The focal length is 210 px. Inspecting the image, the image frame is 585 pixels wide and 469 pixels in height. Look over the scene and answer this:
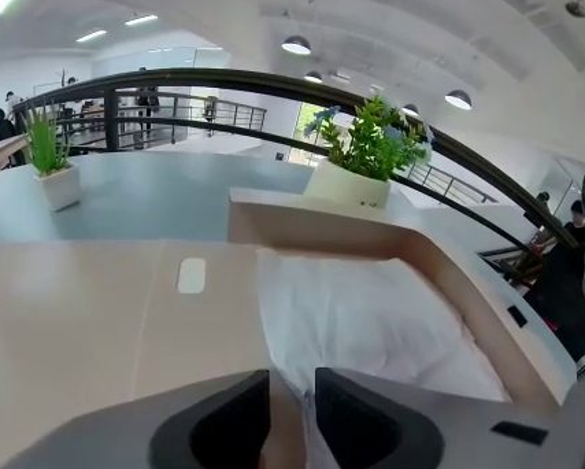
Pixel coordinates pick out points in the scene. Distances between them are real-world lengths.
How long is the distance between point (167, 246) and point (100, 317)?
8.4 cm

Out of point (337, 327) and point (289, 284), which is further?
point (289, 284)

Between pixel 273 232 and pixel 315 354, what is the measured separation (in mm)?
112

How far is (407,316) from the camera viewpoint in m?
0.154

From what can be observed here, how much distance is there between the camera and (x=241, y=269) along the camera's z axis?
165 millimetres

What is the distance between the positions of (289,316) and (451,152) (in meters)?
0.919

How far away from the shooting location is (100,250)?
0.468 ft

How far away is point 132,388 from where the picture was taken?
0.070 metres

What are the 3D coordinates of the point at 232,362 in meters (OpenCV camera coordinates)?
(-0.034, 0.071, 0.099)

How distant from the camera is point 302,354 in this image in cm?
11.3

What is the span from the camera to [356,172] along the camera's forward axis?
0.263 metres

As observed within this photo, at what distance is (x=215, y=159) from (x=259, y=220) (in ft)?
1.103

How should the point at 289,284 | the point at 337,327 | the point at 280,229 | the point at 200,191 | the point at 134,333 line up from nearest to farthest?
1. the point at 134,333
2. the point at 337,327
3. the point at 289,284
4. the point at 280,229
5. the point at 200,191

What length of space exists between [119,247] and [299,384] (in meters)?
0.182

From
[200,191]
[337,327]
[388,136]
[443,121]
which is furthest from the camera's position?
[443,121]

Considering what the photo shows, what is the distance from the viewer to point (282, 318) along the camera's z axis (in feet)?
0.438

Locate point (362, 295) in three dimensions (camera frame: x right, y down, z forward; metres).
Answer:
(0.061, 0.052, 0.168)

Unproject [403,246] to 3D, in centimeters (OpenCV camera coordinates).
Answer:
(12.8, 1.1, 22.3)

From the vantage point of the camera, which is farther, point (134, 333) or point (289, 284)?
point (289, 284)

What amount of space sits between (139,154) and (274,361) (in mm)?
504

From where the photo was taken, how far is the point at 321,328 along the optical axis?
13.3 cm

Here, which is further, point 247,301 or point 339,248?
point 339,248

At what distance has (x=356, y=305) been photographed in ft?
0.517
